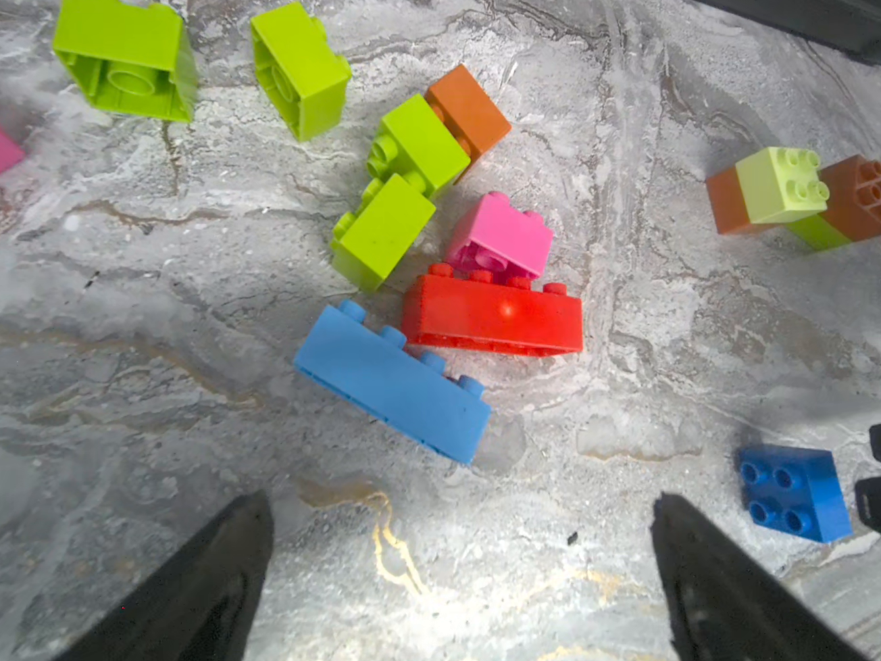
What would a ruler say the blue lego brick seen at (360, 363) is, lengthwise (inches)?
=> 2.5
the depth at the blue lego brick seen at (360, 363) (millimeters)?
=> 142
